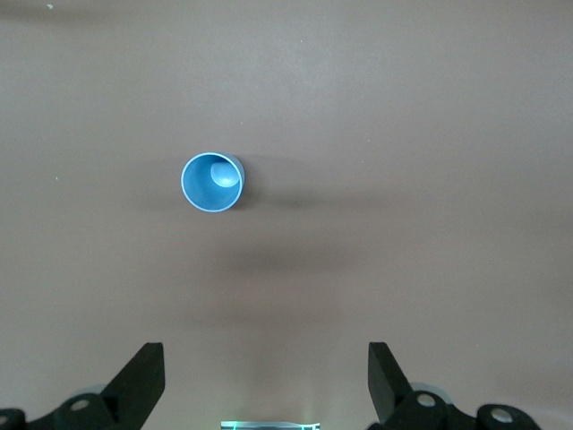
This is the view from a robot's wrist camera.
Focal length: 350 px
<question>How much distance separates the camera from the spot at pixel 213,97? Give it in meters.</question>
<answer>0.51 m</answer>
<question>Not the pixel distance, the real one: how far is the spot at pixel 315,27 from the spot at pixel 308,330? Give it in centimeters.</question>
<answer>50 cm</answer>
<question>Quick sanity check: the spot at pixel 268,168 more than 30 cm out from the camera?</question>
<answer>yep</answer>
